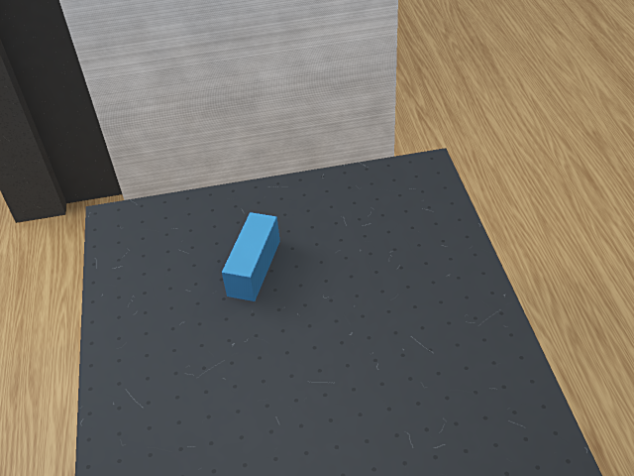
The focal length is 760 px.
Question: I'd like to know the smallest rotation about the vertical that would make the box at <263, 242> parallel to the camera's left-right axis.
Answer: About 75°

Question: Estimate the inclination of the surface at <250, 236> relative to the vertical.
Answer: About 90°

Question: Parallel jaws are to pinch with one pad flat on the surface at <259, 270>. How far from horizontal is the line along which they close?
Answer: About 1°

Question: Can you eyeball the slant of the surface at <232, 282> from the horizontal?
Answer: About 90°

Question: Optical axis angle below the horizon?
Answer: About 46°

